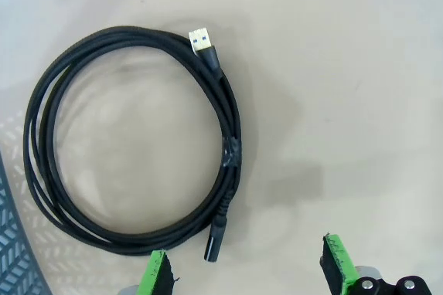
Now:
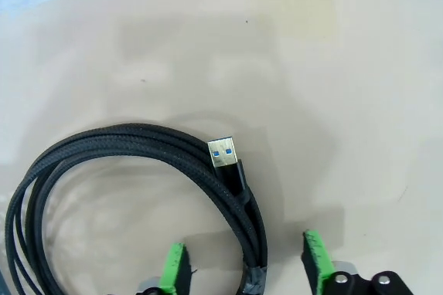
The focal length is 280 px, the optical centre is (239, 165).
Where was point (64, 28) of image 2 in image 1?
out of view
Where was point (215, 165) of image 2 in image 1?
[194, 50]
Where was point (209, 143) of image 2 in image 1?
[190, 33]
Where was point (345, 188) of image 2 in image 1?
[308, 77]
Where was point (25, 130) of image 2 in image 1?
[45, 49]
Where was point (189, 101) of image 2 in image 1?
[176, 11]
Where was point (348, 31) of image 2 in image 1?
out of view
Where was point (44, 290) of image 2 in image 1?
[50, 194]
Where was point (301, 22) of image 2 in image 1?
out of view
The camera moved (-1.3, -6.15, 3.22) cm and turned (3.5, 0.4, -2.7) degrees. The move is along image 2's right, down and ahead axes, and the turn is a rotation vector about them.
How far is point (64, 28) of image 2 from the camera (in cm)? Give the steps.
In image 1: out of view, so can't triangulate
Estimated depth ≈ 12.0 cm
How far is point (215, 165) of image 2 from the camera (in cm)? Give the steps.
In image 1: (194, 50)
Lens distortion: too large to triangulate
Estimated depth ≈ 13.0 cm
